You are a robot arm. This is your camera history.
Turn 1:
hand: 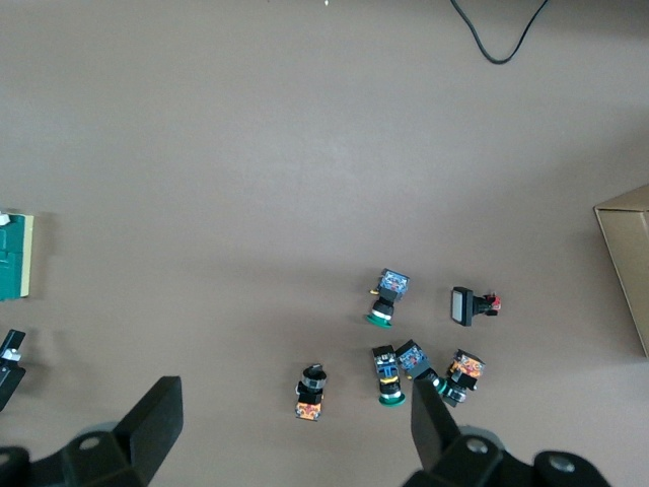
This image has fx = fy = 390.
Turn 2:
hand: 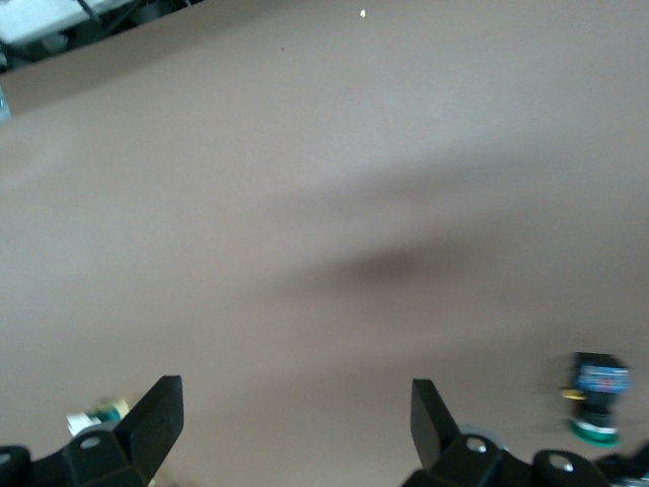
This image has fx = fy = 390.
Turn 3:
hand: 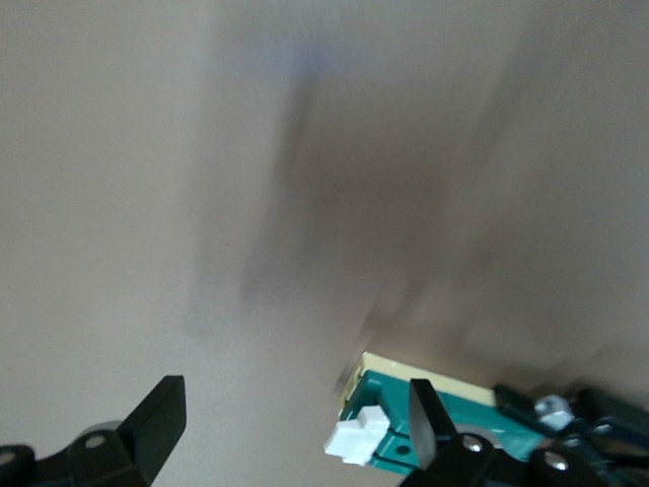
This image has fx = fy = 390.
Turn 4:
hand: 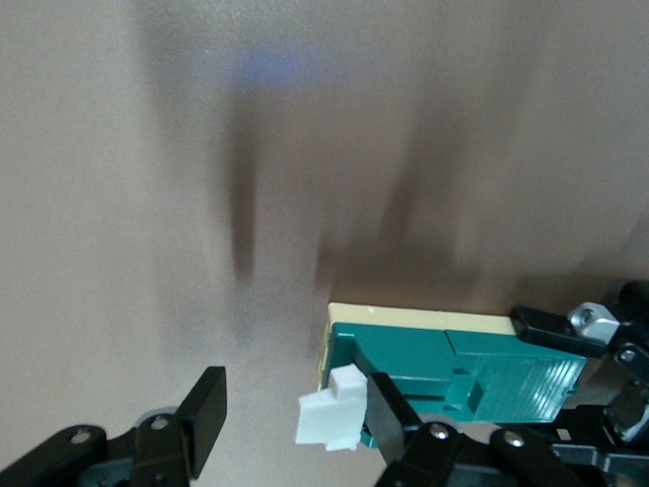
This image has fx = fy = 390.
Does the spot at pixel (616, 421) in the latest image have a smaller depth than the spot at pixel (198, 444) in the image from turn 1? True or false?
True
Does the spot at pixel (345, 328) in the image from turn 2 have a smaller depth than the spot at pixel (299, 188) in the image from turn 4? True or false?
False
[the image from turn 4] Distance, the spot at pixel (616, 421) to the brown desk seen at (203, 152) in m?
0.232
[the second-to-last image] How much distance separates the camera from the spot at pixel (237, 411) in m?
0.262
